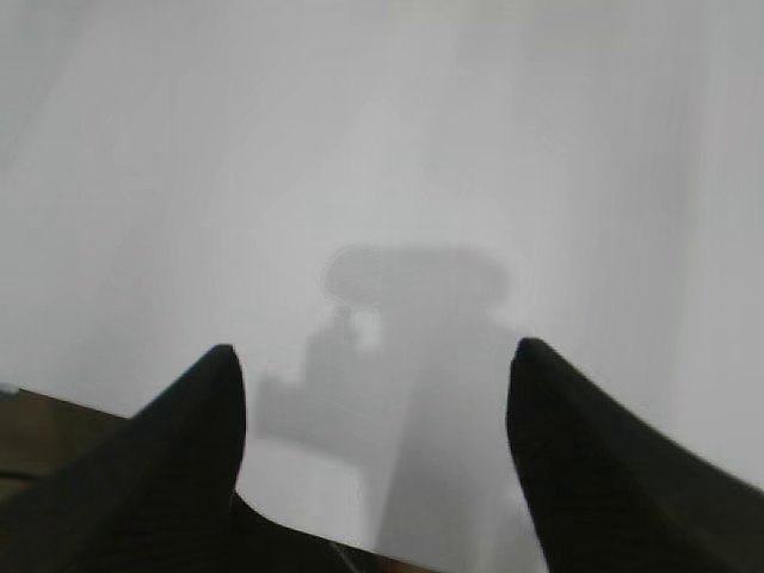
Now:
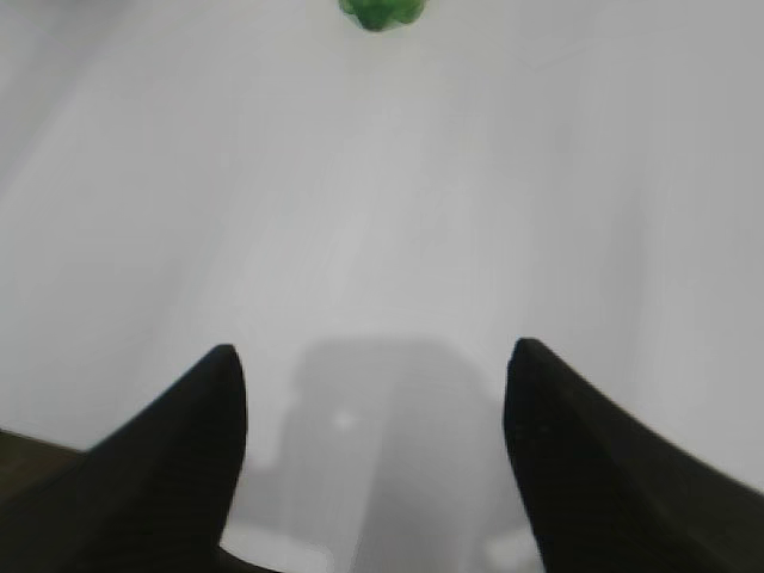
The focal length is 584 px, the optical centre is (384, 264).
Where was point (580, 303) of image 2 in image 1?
[621, 271]
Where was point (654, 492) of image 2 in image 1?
on the gripper
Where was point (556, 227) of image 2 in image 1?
[600, 179]
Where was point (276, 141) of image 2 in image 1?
[285, 75]
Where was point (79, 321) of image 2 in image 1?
[93, 289]
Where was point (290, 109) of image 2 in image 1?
[299, 32]
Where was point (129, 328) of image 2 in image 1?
[144, 297]
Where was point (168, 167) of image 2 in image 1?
[169, 110]
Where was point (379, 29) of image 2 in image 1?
out of view
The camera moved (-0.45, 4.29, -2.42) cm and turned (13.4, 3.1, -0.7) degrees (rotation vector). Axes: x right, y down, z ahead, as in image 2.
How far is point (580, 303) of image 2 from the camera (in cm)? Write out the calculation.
Match in image 1: (621, 271)
Lens distortion: small
Corrected for the turn = (621, 271) rotated by (-13.4, -3.1, 0.7) degrees = (591, 412)
Disparity in y = 412 − 303 = 109 px
Pixels from centre = 412 − 264 = 148 px
Depth = (focal length × move down − pixels from centre × move ahead) ÷ disparity = (584 × 4.29 − 148 × (-2.42)) ÷ 109 = (2505.36 − (-358.16)) ÷ 109 = 2863.52 ÷ 109 = 26.3 cm
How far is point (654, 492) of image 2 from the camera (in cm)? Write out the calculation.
Match in image 1: it moves with the camera, so can't triangulate
Estimated depth ≈ 7.0 cm
